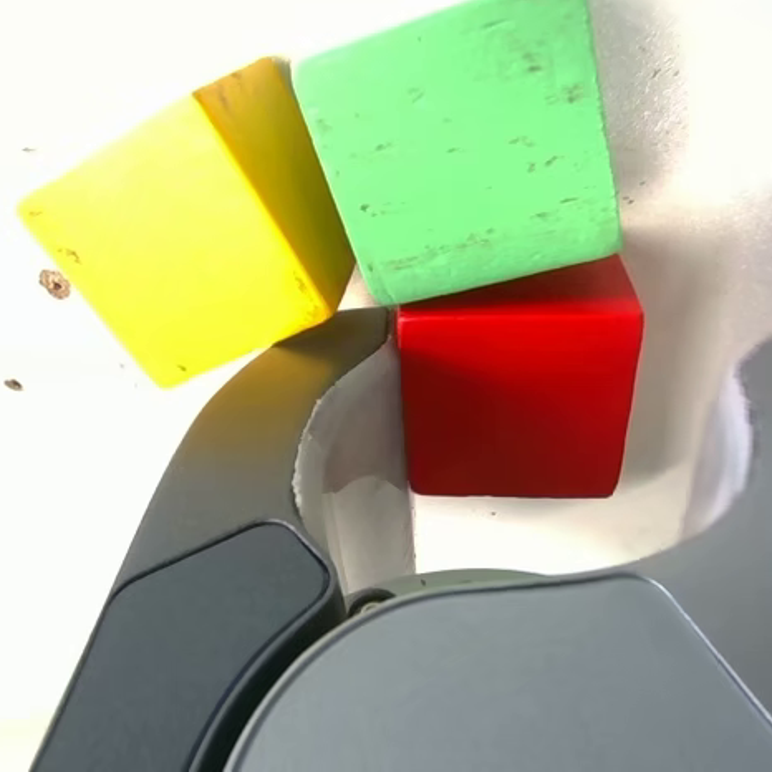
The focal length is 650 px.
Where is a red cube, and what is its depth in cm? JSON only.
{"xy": [521, 400], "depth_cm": 11.1}
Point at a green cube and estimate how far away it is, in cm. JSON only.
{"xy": [459, 135], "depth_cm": 9.1}
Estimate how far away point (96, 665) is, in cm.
6.1
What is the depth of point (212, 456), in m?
0.083
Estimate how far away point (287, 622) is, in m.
0.063
